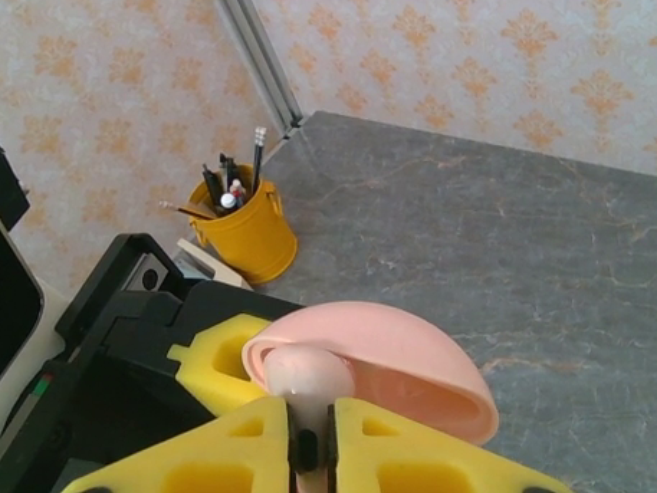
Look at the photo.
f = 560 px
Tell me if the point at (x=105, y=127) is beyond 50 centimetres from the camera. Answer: yes
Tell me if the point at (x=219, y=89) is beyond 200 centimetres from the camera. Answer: no
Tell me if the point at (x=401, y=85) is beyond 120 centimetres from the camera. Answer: no
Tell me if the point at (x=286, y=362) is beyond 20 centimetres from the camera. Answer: no
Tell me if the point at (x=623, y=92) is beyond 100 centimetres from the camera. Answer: no
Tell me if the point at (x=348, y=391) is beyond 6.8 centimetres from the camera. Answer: yes
